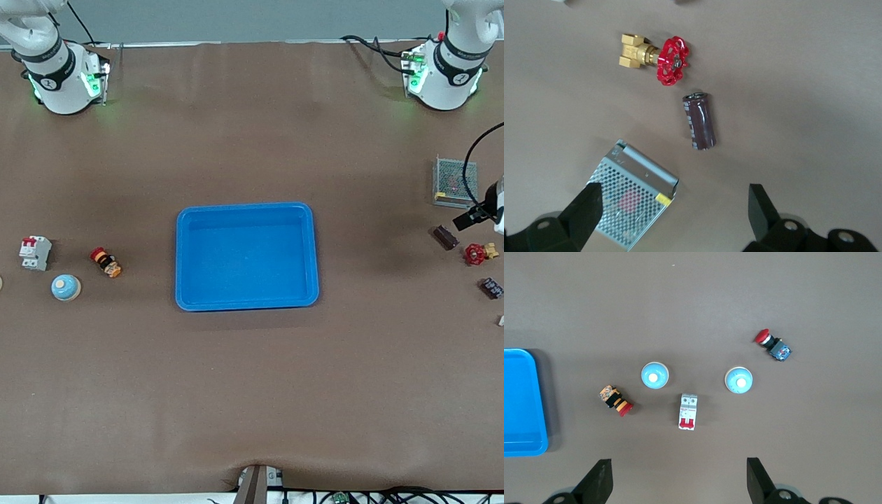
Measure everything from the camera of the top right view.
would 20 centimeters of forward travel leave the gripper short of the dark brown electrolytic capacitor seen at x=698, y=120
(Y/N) N
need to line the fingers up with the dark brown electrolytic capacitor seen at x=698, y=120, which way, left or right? right
